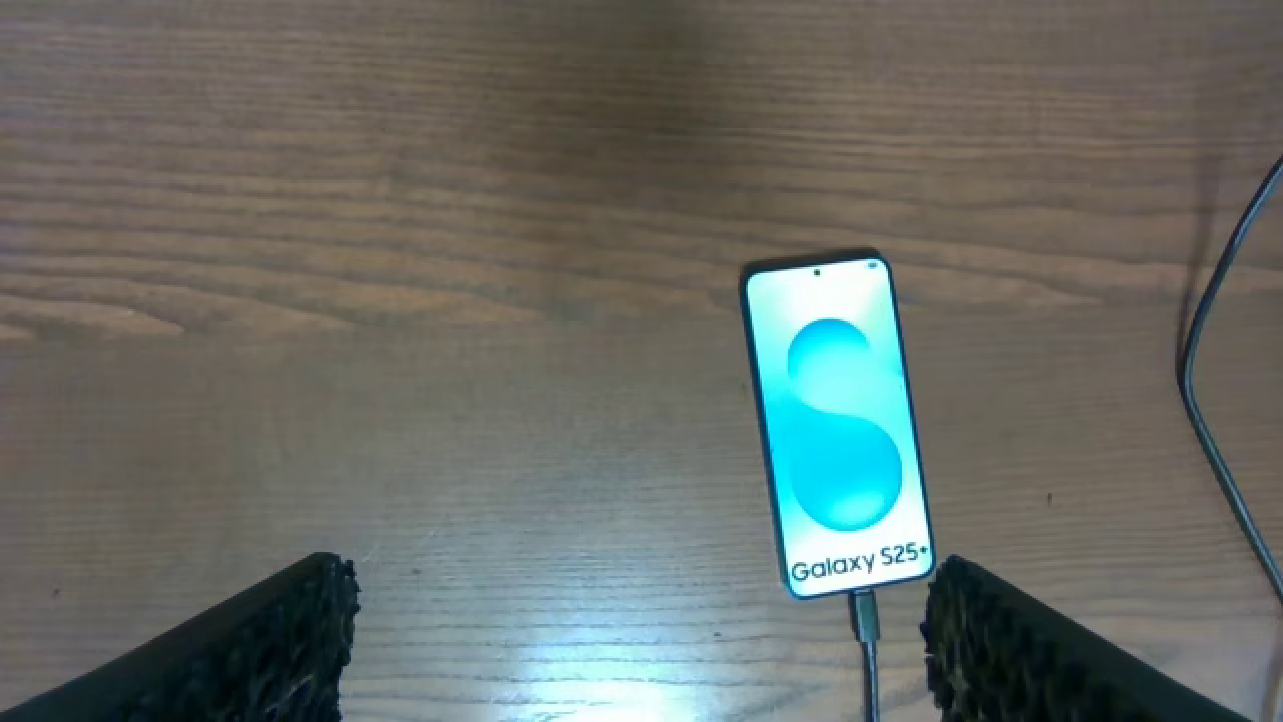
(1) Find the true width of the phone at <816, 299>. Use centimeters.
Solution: 7.6 centimeters wide.
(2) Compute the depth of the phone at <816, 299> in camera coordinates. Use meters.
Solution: About 0.313 meters from the camera.
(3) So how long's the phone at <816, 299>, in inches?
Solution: About 6.3 inches.
